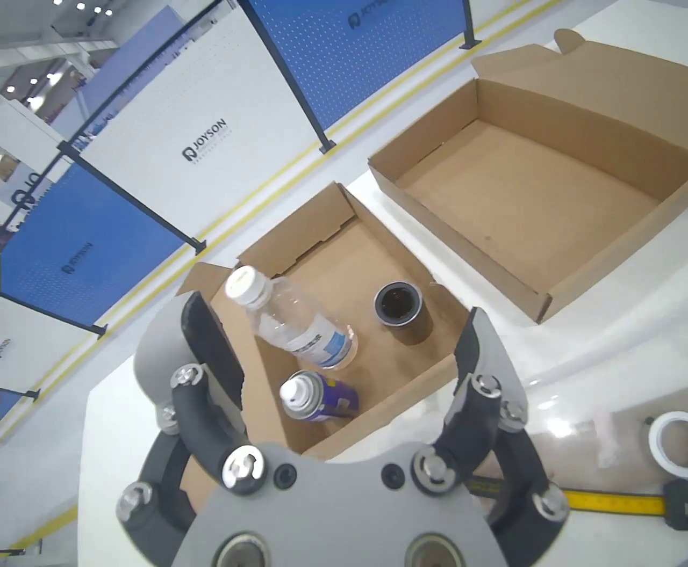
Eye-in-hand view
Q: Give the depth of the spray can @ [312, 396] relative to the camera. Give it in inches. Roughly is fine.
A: Approx. 9 inches.
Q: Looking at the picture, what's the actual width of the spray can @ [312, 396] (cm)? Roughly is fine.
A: Approx. 4 centimetres.
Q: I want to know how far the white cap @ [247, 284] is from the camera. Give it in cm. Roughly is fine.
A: Approx. 20 centimetres.
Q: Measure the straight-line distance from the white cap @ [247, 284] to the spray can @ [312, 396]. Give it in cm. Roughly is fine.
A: Approx. 11 centimetres.
